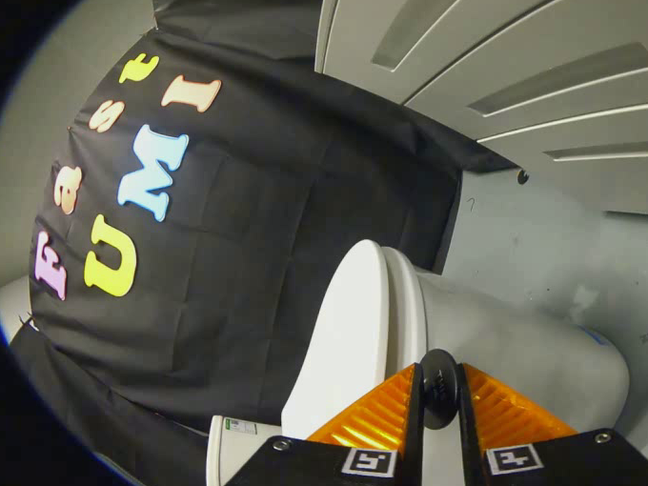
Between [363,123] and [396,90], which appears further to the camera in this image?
[363,123]

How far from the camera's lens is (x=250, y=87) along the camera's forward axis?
1.090 metres

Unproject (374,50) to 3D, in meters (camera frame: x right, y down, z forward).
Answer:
(0.026, -0.193, 0.226)

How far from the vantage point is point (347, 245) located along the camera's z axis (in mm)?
1077

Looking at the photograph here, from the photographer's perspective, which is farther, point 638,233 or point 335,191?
point 335,191

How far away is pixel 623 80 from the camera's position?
97 millimetres

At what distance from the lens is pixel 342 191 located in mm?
1079

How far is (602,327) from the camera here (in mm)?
335

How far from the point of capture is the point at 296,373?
1061 mm

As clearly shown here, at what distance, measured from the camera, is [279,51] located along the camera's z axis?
3.068ft

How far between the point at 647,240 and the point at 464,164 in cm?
73.7

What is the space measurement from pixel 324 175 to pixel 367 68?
0.815 m

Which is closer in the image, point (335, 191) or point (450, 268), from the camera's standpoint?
point (450, 268)

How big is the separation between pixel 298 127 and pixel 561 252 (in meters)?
0.976

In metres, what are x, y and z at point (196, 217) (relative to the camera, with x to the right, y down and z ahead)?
(-0.486, -0.099, 1.100)

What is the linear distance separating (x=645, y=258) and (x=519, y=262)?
0.305 m

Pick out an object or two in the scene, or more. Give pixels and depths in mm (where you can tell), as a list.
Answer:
- bowl (547, 358)
- toilet (491, 349)
- cloth wall (252, 262): 1089 mm
- panelled door (585, 72)

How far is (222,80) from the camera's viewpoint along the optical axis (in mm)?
1095
